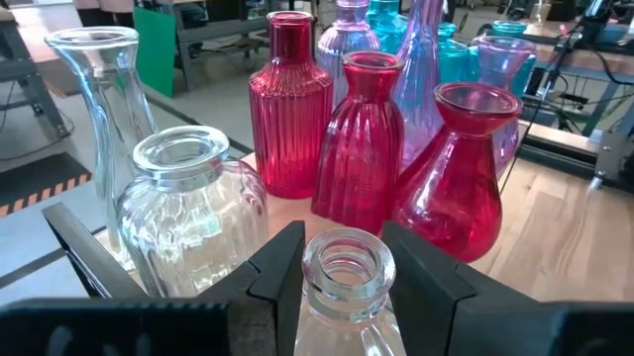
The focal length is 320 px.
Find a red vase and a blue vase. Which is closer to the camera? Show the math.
Red vase: pixel (291, 84), depth ≈ 20.9 cm
Blue vase: pixel (388, 24), depth ≈ 35.5 cm
Comparison: 20.9 < 35.5
Closer: red vase
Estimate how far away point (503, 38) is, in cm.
23.3
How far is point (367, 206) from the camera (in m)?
0.21
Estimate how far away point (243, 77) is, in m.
3.50
